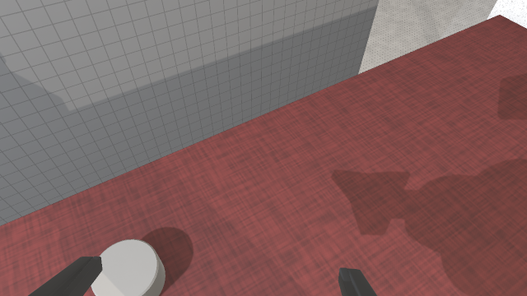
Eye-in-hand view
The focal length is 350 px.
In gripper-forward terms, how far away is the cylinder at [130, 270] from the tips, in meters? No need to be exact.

0.09

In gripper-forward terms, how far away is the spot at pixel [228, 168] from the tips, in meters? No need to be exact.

0.18

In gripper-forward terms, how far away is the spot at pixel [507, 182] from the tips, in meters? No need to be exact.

0.18

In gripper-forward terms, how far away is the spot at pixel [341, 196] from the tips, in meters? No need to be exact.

0.16

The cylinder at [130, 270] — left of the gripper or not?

Yes

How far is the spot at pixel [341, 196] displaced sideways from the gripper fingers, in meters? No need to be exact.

right 0.07

